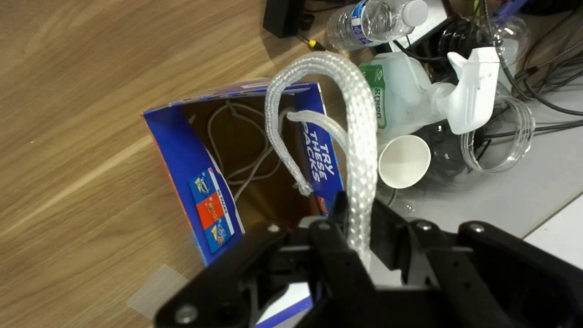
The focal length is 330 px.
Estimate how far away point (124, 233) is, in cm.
53.1
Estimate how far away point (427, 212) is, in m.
0.60
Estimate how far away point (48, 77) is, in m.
0.45
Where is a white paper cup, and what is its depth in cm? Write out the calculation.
Location: (404, 162)
Edges: (389, 186), (418, 136)
Apparent size = √((418 - 389)² + (186 - 136)²) = 58 px
Real size ≈ 8.9 cm
Distance = focal length × real size / apparent size = 330 × 8.9 / 58 = 50.6 cm
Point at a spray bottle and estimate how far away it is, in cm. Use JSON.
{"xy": [401, 77], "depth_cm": 46.7}
